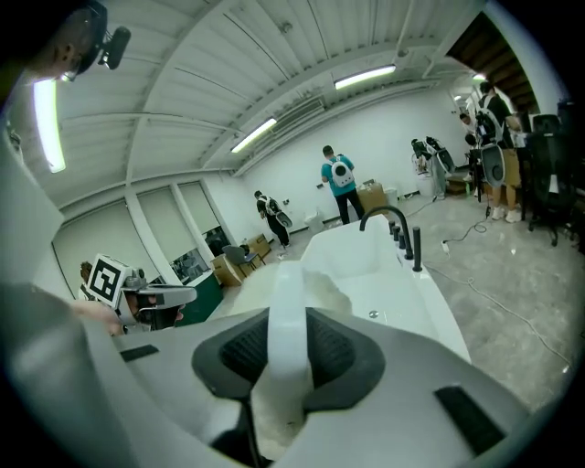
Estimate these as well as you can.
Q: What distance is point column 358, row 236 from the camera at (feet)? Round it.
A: 4
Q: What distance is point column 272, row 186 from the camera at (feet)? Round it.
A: 12
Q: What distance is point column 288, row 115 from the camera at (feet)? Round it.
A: 7
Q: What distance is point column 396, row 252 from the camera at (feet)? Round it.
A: 2
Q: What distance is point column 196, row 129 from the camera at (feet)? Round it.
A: 5
